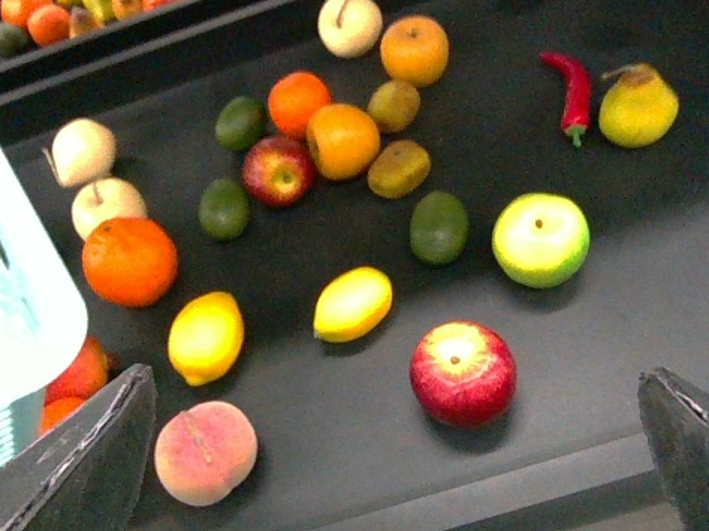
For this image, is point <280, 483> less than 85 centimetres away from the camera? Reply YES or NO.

YES

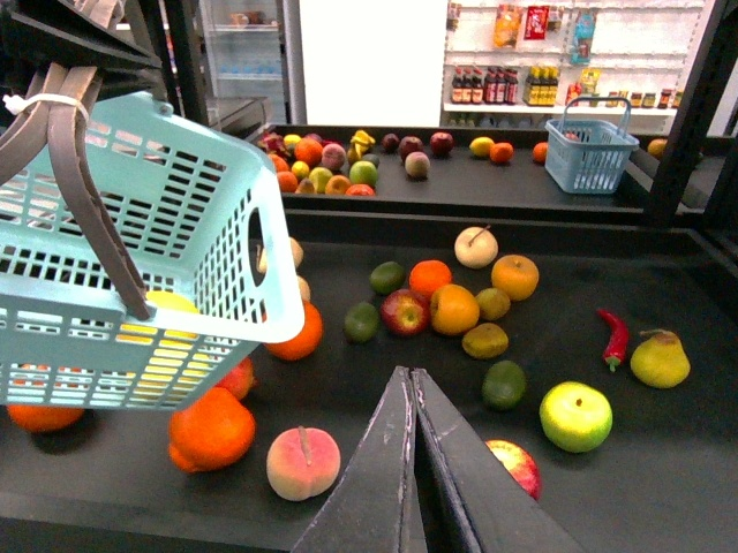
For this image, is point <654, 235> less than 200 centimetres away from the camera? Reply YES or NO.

YES

